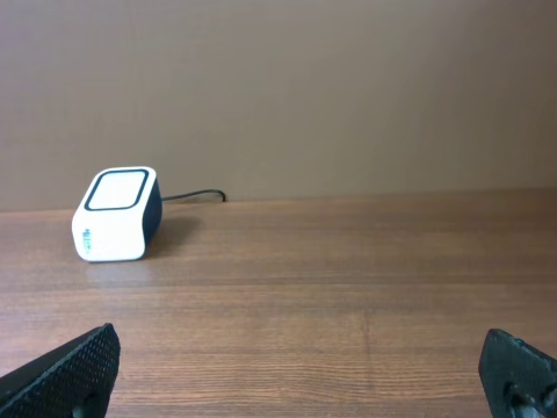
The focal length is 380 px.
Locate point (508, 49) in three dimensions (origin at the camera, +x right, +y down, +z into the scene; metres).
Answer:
(0.330, -0.229, 0.516)

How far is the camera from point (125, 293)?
432 mm

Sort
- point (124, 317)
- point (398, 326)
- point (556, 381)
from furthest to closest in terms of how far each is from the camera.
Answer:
point (124, 317) → point (398, 326) → point (556, 381)

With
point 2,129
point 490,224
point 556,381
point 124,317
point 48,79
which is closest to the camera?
point 556,381

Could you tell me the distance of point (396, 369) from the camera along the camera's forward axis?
305 mm

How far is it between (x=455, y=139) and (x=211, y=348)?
0.475 metres

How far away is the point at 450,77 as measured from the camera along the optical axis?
538mm

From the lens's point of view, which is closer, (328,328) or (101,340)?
(101,340)

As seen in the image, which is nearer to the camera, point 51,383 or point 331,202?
point 51,383

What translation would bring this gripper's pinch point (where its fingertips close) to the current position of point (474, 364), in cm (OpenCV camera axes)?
(15.8, 9.5, 20.8)

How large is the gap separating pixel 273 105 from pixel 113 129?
25.5 centimetres

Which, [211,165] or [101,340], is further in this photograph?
[211,165]

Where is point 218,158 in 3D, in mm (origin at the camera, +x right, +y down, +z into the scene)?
(-95, -81, 614)

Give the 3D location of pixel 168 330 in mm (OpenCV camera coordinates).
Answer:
(-106, 118, 371)

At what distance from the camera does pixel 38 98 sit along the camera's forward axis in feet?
1.920

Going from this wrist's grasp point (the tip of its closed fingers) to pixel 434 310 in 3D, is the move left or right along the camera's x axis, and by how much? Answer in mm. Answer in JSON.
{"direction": "right", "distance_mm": 150}

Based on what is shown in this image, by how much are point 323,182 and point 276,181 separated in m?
0.077

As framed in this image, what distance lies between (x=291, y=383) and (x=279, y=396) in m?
0.015

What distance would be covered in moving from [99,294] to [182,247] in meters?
0.118

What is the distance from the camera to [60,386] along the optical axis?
7.6cm

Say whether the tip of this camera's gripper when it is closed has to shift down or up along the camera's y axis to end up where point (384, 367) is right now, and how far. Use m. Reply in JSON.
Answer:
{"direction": "down", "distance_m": 0.097}

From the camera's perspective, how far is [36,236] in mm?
578

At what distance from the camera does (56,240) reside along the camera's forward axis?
561 millimetres

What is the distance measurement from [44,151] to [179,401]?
19.90 inches

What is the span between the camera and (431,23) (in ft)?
1.669

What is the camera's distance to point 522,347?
0.076m

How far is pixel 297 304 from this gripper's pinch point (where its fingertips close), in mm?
301
